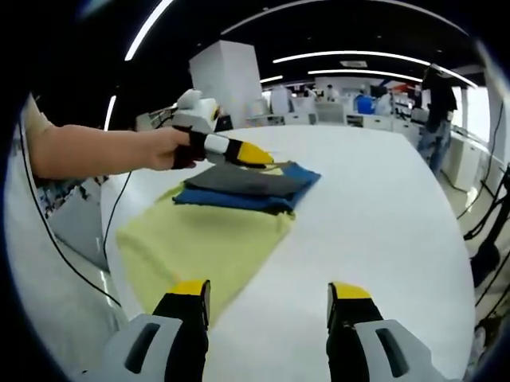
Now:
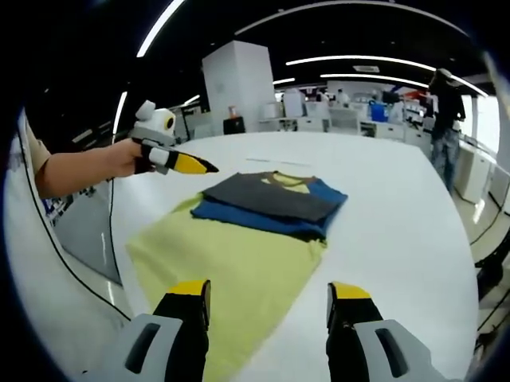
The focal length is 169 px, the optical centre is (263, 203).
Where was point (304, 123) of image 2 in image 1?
[291, 119]
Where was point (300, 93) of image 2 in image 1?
[287, 90]
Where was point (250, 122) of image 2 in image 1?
[238, 120]
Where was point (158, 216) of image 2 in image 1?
[144, 206]
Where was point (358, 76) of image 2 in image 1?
[346, 72]
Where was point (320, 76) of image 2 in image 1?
[308, 72]
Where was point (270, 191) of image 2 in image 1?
[246, 175]
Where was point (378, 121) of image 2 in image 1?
[365, 113]
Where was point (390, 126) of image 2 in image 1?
[376, 118]
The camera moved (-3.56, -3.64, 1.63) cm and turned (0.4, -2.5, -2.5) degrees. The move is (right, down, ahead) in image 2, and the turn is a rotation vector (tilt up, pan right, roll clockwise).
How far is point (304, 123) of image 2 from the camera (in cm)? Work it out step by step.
Match in image 1: (291, 119)
Lens distortion: too large to triangulate
Depth ≈ 219.7 cm
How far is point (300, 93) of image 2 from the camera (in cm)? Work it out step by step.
Match in image 1: (287, 90)
Lens distortion: too large to triangulate
Depth ≈ 214.5 cm
